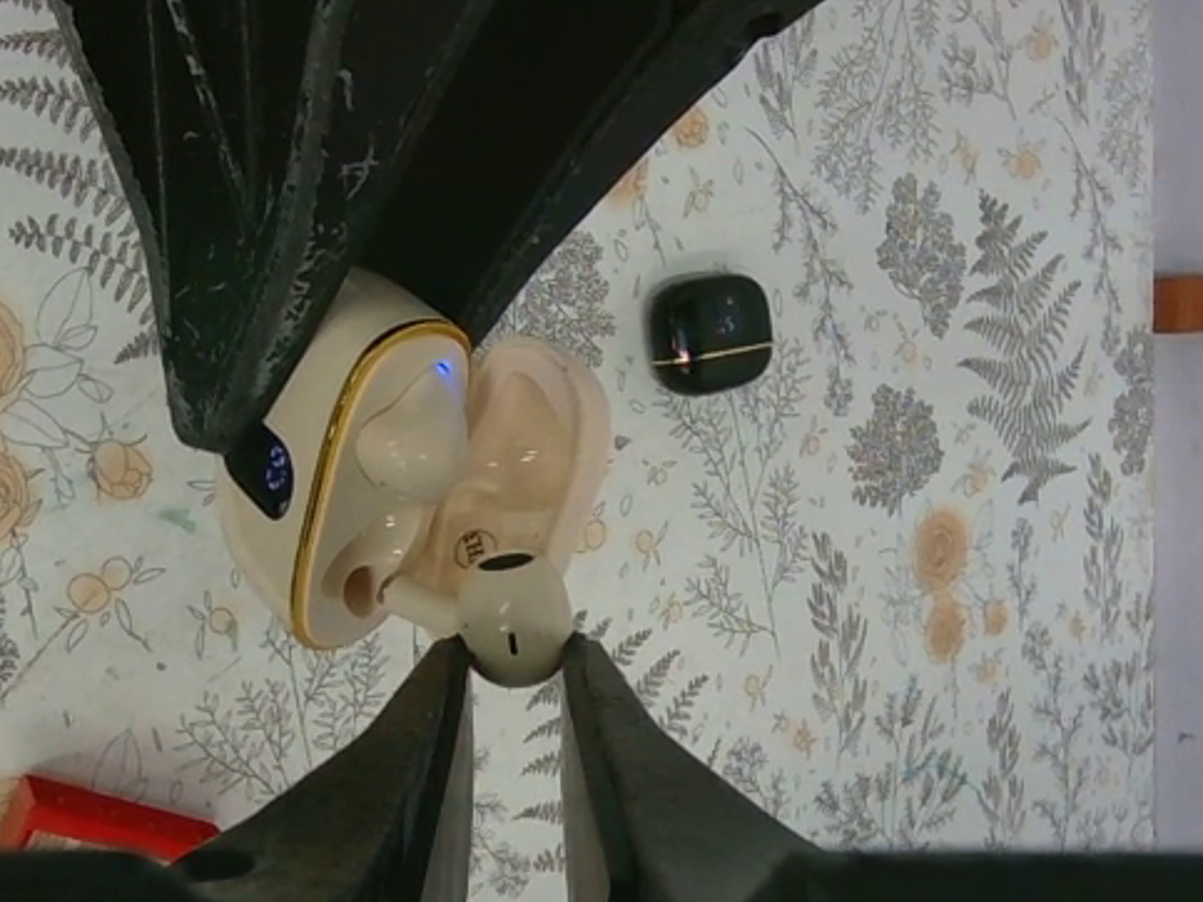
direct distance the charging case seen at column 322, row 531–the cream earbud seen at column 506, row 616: 3 cm
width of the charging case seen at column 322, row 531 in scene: 5 cm
